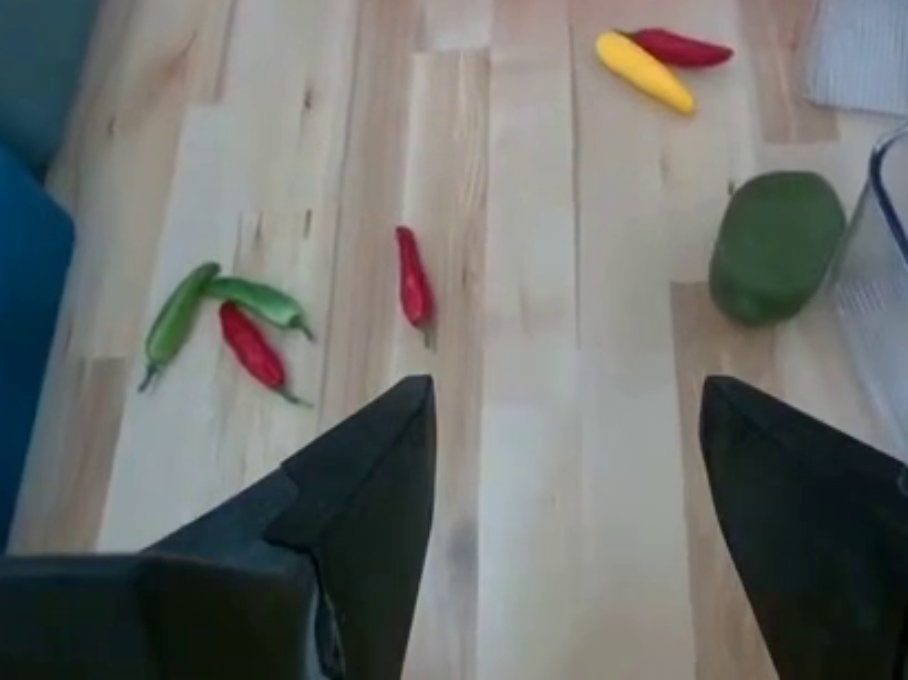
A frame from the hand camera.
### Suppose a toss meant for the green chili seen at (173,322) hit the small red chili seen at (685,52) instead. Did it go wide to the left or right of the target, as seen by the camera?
right

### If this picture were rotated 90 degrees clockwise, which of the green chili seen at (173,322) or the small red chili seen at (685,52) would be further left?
the green chili

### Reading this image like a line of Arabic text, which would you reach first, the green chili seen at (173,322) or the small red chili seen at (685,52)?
the small red chili

